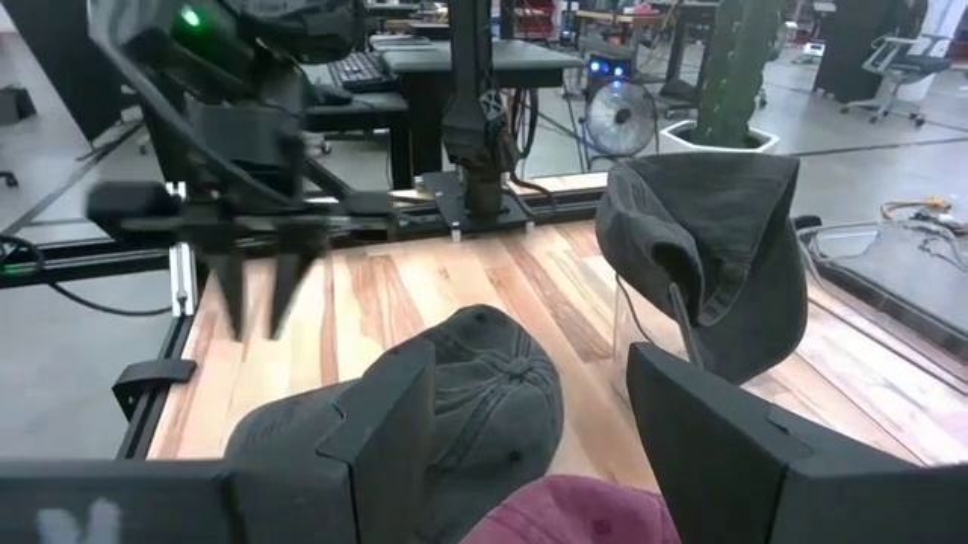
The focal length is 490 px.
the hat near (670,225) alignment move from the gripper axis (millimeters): right by 116 / down by 32
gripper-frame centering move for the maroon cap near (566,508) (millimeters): right by 29 / down by 140
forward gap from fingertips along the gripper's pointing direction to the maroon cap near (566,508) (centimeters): 9
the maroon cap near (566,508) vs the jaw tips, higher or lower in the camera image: lower
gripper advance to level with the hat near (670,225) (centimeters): 23
